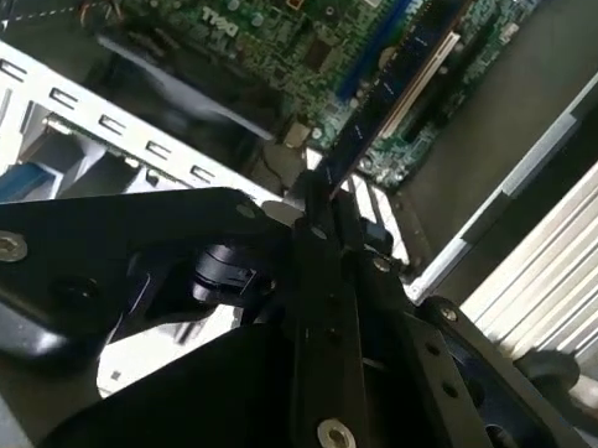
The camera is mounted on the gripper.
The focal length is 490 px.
Query: At what distance from the camera does the surface at (419, 290) appear in inches? A rough figure will do. Tell me briefly.
Result: The scene depth at the surface at (419, 290) is 10 inches.
Query: Check: the surface at (437, 439) nearer than 5 inches to camera? (Y/N)
Result: Y
Query: Determine whether the surface at (334, 108) is positioned farther from the camera than the surface at (264, 331). (Y/N)
Result: Y
Query: Say the depth of the surface at (204, 311). I need it in inches. A rough figure will do. Use a full sentence.
Result: From where the picture was taken, the surface at (204, 311) is about 4 inches away.
Query: Tell me the distance from the camera to the surface at (332, 285). I need it in inches. A rough figure will do. Use a full sentence.
Result: The estimated depth of the surface at (332, 285) from the camera is 4 inches.
Query: what's the real distance the surface at (204, 311) to the surface at (437, 439)
I need it in inches. A rough figure will do. Use a full sentence.
Result: A string stretched from the surface at (204, 311) to the surface at (437, 439) would measure 2 inches.
